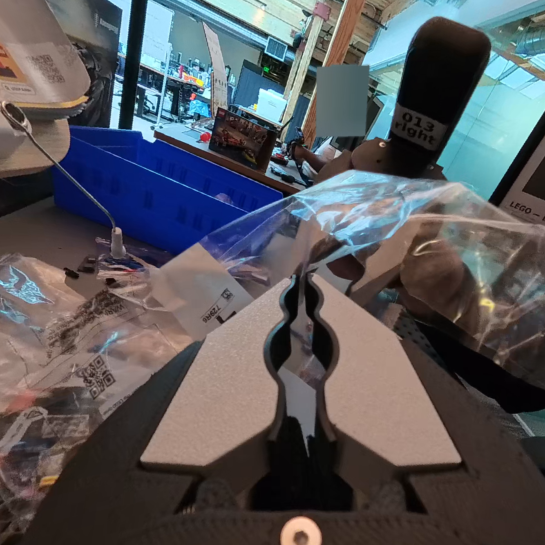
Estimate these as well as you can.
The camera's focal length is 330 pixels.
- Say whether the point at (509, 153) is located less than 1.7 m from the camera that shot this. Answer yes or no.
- no
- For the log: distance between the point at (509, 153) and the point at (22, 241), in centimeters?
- Roughly 402 cm.
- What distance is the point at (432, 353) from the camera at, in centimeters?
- I'd estimate 44 cm.
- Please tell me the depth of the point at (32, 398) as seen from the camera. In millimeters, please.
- About 217 mm from the camera.
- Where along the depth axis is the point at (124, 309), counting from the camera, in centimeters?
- It's 18 cm away.
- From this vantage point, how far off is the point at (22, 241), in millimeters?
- Approximately 400 mm.
